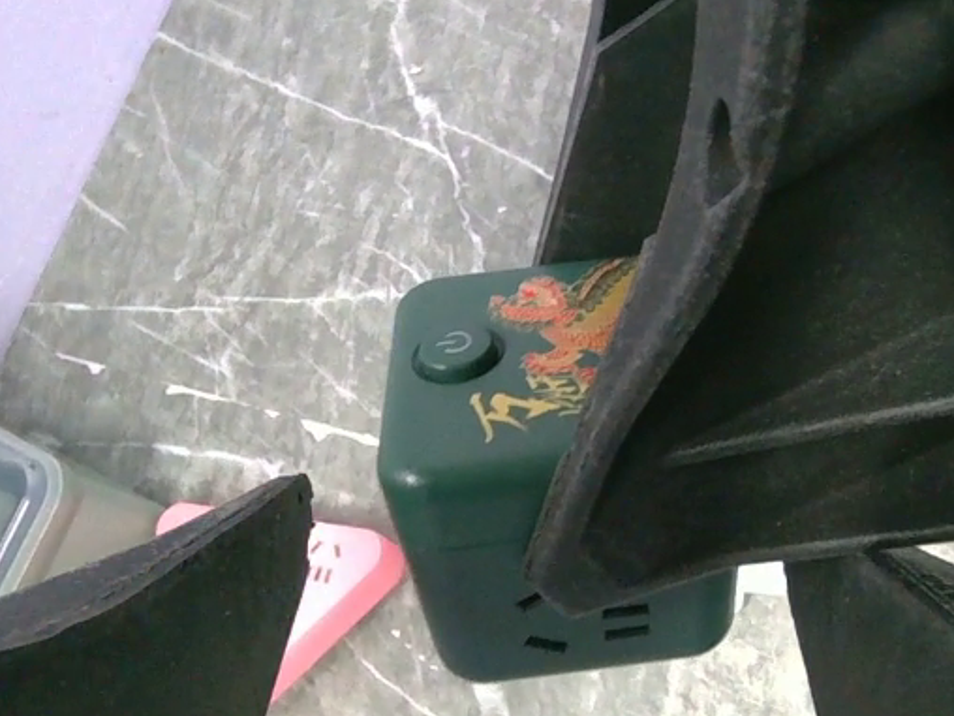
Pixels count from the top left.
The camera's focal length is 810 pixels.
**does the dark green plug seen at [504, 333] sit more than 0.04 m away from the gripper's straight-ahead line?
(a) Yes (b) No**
b

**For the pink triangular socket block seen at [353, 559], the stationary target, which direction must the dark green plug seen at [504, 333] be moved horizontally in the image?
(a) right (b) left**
b

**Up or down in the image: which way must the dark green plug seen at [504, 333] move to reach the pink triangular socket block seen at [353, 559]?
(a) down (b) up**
a

